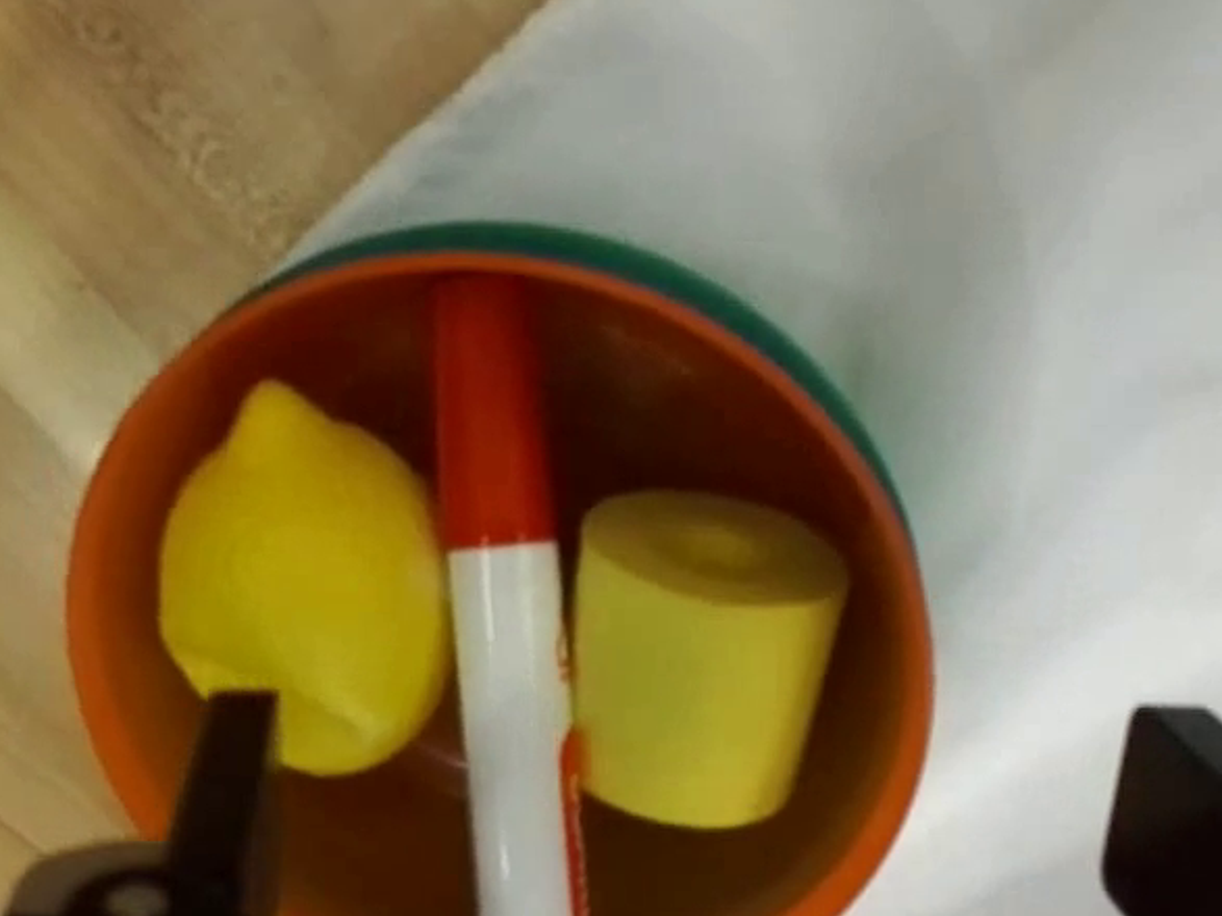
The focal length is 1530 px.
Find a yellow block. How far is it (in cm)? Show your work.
Location: (706, 583)
Endpoints: (675, 825), (723, 497)
Apparent size = √((723 − 675)² + (825 − 497)²) = 331 px
Actual size ≈ 4.8 cm
Distance = focal length × actual size / apparent size = 1530 × 4.8 / 331 = 22.2 cm
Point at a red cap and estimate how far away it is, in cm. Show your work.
Location: (494, 484)
Endpoints: (436, 415), (539, 405)
Apparent size = √((539 − 436)² + (415 − 405)²) = 103 px
Actual size ≈ 1.5 cm
Distance = focal length × actual size / apparent size = 1530 × 1.5 / 103 = 22.3 cm
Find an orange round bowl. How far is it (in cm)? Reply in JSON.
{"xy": [679, 411], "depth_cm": 23.1}
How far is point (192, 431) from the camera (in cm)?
21.9
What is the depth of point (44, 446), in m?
0.274
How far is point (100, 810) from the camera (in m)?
0.312
